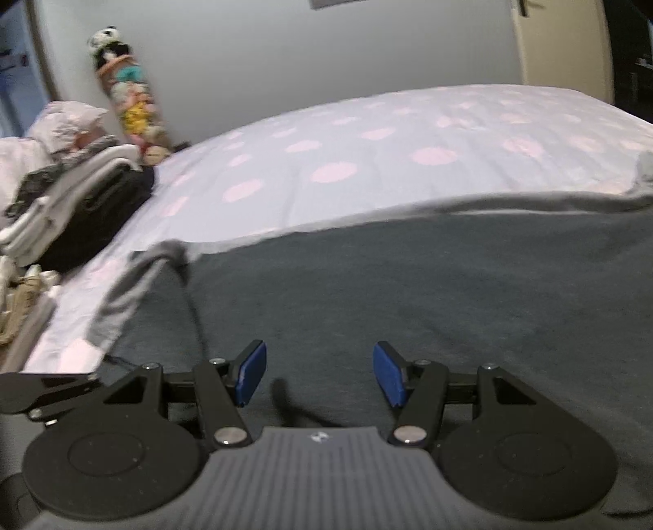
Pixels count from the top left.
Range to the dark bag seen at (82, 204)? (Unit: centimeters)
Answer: 40.3 cm.
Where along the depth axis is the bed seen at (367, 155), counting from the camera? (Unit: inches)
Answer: The camera is 17.6 in from the bed seen at (367, 155).
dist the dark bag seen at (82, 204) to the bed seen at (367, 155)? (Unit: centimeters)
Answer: 49.5 cm
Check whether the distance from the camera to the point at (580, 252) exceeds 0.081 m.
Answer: yes
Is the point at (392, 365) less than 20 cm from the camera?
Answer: yes
